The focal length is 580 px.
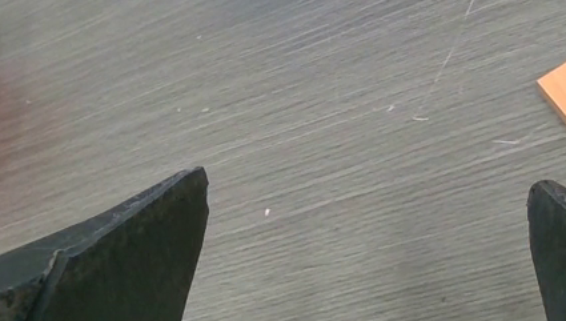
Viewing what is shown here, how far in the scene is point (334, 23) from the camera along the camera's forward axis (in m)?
0.353

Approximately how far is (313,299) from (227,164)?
10.2 centimetres

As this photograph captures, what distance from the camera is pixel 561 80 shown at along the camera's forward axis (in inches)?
9.83

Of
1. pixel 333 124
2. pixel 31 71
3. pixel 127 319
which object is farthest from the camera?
pixel 31 71

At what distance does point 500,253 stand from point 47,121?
0.342 metres

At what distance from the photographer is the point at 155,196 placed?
0.422 feet

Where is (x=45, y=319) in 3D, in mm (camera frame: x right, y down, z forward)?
(-31, 21, 85)

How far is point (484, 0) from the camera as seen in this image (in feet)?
1.001

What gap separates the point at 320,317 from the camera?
27.8cm

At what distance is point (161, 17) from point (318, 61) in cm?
15.2

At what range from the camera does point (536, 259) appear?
0.447ft

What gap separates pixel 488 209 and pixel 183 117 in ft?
0.679

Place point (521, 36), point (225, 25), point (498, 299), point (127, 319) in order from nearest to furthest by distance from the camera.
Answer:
point (127, 319)
point (498, 299)
point (521, 36)
point (225, 25)

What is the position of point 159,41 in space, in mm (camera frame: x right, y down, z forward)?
(-87, -86, 428)

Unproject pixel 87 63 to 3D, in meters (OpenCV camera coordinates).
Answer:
(-0.145, -0.074, 0.459)

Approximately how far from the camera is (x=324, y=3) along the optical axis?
14.36 inches

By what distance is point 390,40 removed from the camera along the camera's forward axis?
326mm

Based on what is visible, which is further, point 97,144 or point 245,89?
point 97,144

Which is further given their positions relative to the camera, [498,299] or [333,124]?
[333,124]

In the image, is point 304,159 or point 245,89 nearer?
point 304,159

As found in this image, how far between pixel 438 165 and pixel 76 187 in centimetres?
24.4

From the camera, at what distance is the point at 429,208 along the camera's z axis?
0.273 metres

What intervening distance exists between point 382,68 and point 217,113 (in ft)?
0.360
